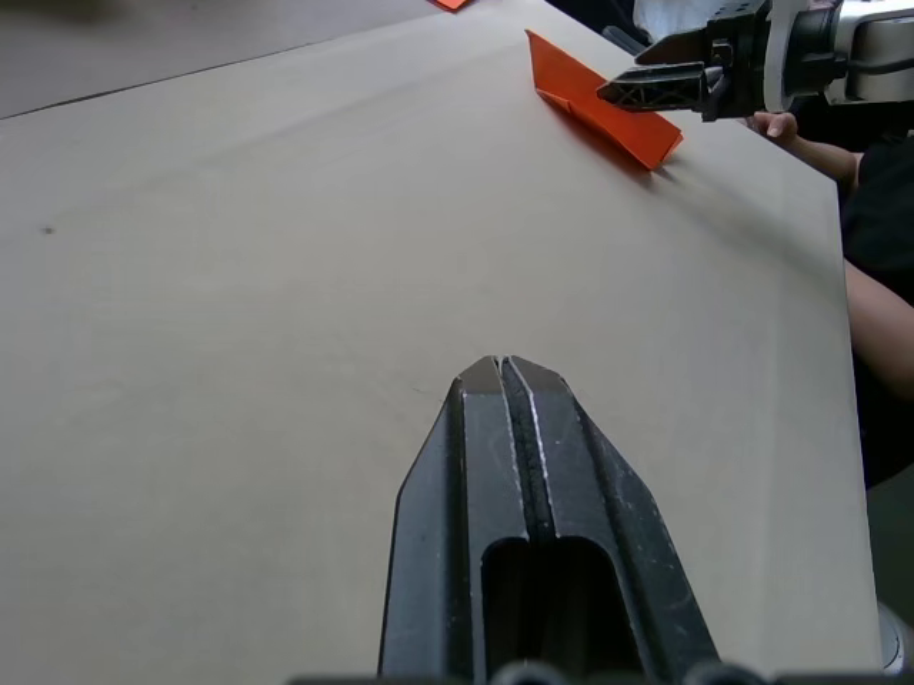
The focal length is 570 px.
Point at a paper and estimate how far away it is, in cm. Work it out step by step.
Position in the image: (566, 84)
Edges: (531, 59), (670, 152)
Span in the image = √((670 - 531)² + (152 - 59)²) = 167 px
True span ≈ 13.3 cm
Distance = focal length · true span / span in the image = 570 · 13.3 / 167 = 45.4 cm
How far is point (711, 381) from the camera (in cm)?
27.7
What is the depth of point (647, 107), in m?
0.40
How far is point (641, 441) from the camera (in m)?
0.23
